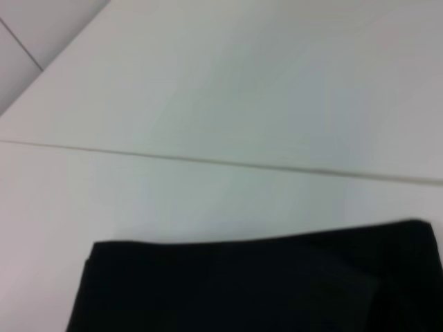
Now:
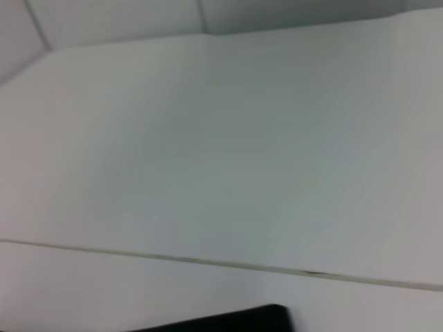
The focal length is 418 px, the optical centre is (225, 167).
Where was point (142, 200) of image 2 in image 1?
[262, 111]
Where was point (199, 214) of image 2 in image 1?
[325, 122]
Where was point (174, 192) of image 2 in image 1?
[295, 100]
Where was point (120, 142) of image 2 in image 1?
[230, 51]
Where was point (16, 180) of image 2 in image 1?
[138, 95]
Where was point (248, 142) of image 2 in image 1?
[374, 38]
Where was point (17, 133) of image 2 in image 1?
[130, 48]
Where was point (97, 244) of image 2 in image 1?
[224, 155]
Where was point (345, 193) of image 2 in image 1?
out of view
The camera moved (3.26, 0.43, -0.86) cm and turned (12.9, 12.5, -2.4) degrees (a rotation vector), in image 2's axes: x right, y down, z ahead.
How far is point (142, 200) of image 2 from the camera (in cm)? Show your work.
Same point in image 1: (262, 111)
Lens distortion: small
With the camera's turn undone = (262, 111) rotated by (-12.9, -12.5, 2.4) degrees = (170, 206)
Shift in x = 170 - 142 = 28 px
Pixels from centre = 170 - 225 = -55 px
Depth = (focal length × move right - pixels from centre × move ahead) / shift = (418 × 3.26 - (-55) × (-0.86)) / 28 = (1362.68 - 47.3) / 28 = 1315.38 / 28 = 47.0 cm
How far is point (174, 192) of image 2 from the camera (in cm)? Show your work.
Same point in image 1: (295, 100)
Lens distortion: small
With the camera's turn undone = (295, 100) rotated by (-12.9, -12.5, 2.4) degrees = (203, 196)
Shift in x = 203 - 174 = 29 px
Pixels from centre = 203 - 225 = -22 px
Depth = (focal length × move right - pixels from centre × move ahead) / shift = (418 × 3.26 - (-22) × (-0.86)) / 29 = (1362.68 - 18.92) / 29 = 1343.76 / 29 = 46.3 cm
